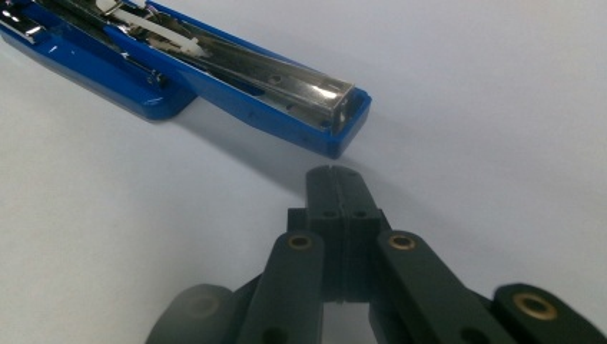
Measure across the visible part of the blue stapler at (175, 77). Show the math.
Physical size ≈ 4.7 cm
Endpoints: (158, 120), (198, 22)
Size in the image = sqrt((198 - 158)^2 + (120 - 22)^2) = 106 px
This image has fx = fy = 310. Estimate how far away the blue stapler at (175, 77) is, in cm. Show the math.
Distance = focal length * physical size / size in the image = 310 * 4.7 / 106 = 13.7 cm
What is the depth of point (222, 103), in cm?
11.9
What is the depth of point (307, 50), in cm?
16.9
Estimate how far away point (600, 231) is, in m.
0.115
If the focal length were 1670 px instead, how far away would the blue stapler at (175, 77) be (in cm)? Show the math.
Distance = focal length * physical size / size in the image = 1670 * 4.7 / 106 = 74.0 cm
